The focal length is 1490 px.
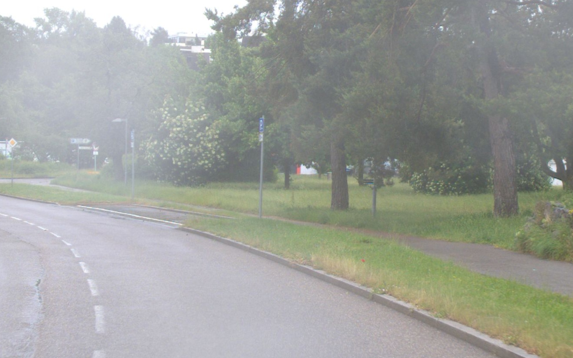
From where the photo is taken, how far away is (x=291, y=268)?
2400 cm

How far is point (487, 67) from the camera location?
37633 millimetres

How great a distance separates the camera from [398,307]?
1711cm

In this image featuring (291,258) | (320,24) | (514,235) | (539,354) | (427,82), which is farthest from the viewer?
(320,24)

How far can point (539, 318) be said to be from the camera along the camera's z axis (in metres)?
13.8

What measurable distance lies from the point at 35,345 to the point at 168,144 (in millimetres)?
64012

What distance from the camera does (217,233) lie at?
119 feet

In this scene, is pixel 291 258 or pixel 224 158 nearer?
pixel 291 258

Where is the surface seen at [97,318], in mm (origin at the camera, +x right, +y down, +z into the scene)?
(-2051, 1506, 16104)

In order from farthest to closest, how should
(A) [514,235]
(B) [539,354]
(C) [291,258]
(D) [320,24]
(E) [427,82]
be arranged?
(D) [320,24] → (E) [427,82] → (A) [514,235] → (C) [291,258] → (B) [539,354]

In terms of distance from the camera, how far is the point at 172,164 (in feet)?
258

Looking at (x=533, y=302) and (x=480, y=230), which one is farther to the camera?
(x=480, y=230)

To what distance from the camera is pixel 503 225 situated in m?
32.9

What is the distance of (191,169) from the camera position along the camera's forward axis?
261 feet

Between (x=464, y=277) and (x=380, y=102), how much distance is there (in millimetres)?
20207

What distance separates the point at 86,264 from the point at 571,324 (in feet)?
43.1

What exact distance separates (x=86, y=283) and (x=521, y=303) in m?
7.53

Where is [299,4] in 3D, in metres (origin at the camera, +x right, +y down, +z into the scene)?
(0.44, -5.88, 50.33)

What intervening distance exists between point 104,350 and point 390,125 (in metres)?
27.7

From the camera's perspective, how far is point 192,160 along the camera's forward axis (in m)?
76.8

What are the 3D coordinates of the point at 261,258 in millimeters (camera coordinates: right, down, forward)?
(-445, 1405, 26414)

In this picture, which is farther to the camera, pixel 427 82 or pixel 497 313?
pixel 427 82

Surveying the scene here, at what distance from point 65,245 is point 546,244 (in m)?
10.5
